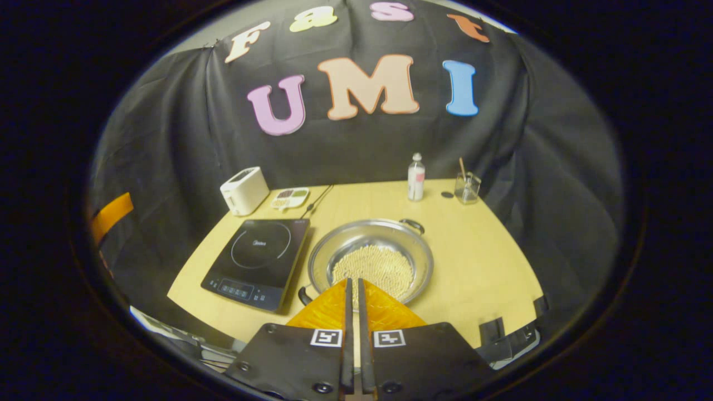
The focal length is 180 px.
[request] Judge whether the spot at pixel [295, 245] lies more than 0.2 m away from the camera. (yes/no)
[reply] Yes
[request] In this picture, how far from the camera is the spot at pixel [447, 311]? In metres, please. Digits only.
[reply] 0.284
[request] The spot at pixel [459, 152] — depth? In metres, please. Digits only.
[reply] 0.679
